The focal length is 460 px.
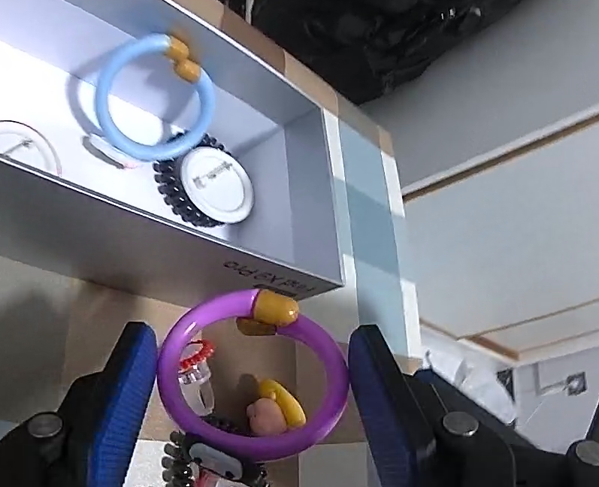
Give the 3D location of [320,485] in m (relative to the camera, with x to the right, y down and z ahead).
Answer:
(0.014, 0.130, 0.225)

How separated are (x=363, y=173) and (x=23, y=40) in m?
0.27

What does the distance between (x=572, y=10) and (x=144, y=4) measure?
0.51 m

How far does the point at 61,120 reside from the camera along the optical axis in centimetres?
17.3

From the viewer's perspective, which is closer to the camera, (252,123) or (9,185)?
(9,185)

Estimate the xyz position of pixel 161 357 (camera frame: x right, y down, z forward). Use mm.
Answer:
(-36, 31, 116)

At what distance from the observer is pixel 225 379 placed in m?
0.20

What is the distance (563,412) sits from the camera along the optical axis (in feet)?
5.11

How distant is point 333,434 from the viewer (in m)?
0.25

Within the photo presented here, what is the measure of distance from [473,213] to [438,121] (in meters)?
0.14

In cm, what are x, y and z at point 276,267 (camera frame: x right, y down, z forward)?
(-0.8, 0.9, 16.1)

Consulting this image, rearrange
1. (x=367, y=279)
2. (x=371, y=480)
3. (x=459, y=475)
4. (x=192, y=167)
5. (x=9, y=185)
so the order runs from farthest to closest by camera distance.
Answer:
(x=367, y=279)
(x=371, y=480)
(x=192, y=167)
(x=9, y=185)
(x=459, y=475)

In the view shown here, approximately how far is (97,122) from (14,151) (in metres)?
0.04

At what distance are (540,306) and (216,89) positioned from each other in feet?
3.40

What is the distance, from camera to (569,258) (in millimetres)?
755

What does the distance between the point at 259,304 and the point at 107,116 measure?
106mm

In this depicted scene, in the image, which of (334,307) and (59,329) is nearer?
(59,329)

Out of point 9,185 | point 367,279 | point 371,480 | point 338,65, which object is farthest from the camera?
point 338,65

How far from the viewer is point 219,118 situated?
223 mm

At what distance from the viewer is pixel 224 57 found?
18.8cm

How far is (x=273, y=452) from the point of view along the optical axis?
10.1cm

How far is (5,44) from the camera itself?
0.16m

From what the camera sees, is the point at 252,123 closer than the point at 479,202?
Yes
